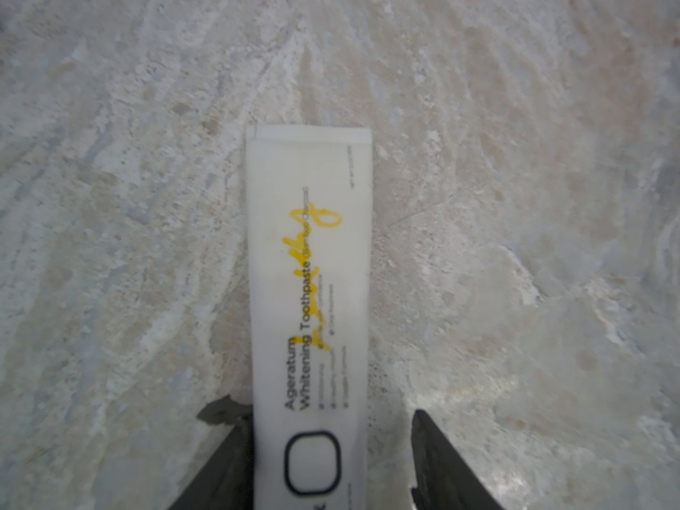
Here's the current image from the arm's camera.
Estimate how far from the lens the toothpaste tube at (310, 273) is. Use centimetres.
8.7
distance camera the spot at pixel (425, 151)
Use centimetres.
11.9
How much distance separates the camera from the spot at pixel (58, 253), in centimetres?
10.0
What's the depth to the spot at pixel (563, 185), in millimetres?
122
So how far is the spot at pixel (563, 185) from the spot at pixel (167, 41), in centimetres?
17.4
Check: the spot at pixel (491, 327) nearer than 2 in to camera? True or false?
False.
